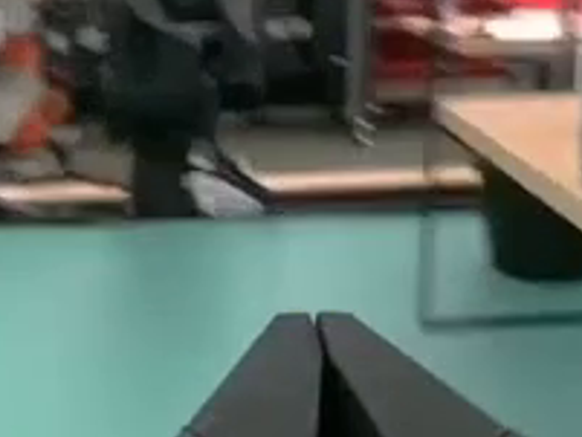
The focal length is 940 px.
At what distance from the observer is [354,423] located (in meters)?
0.083

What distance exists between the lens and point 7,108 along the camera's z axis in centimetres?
278.6

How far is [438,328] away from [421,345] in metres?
0.028

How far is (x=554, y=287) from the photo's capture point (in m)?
0.662

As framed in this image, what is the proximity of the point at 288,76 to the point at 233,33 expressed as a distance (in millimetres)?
58

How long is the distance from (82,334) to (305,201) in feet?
0.919

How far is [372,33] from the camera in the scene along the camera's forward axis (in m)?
3.725

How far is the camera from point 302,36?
0.624 m

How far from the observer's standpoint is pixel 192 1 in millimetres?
588

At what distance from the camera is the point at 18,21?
2628 mm

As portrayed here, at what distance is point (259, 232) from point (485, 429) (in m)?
0.691

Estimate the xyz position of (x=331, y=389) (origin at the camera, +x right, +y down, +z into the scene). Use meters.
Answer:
(0.003, 0.015, 0.086)

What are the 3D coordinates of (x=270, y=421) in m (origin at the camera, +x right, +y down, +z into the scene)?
(-0.002, 0.016, 0.077)

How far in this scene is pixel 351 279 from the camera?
0.675m

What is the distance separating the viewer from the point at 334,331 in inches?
3.98

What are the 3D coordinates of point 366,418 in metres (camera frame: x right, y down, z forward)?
(0.006, 0.017, 0.080)
